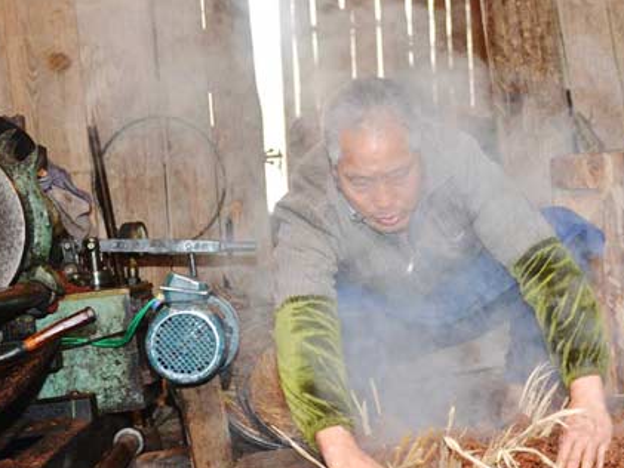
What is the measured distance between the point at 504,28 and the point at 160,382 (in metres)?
2.97

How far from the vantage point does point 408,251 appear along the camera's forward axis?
3.99 m

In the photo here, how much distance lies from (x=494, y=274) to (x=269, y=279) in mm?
1849

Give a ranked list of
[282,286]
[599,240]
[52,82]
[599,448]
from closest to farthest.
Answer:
[599,448]
[282,286]
[599,240]
[52,82]

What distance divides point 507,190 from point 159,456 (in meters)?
2.05

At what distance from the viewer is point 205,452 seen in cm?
393

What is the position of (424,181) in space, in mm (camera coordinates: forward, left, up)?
(3445, -432, 202)

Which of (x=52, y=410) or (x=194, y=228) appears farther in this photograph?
(x=194, y=228)

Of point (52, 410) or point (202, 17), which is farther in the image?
point (202, 17)

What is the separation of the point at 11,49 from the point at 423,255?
308 cm

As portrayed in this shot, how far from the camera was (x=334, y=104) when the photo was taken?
334 centimetres

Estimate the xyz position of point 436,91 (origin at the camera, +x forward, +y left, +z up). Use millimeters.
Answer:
(5802, -803, 922)

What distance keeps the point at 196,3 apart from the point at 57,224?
2.24 metres

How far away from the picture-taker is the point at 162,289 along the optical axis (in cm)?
368

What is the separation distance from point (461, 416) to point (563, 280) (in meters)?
1.08

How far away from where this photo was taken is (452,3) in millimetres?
5732

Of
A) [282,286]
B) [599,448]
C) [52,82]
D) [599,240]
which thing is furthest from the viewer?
[52,82]

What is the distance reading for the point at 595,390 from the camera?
2.97 meters

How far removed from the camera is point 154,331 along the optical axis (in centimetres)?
365

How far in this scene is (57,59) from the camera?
5.61m

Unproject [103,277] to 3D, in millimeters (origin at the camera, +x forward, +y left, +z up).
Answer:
(3885, 899, -189)

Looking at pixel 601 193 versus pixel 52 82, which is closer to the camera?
pixel 601 193

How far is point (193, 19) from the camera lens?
5652mm
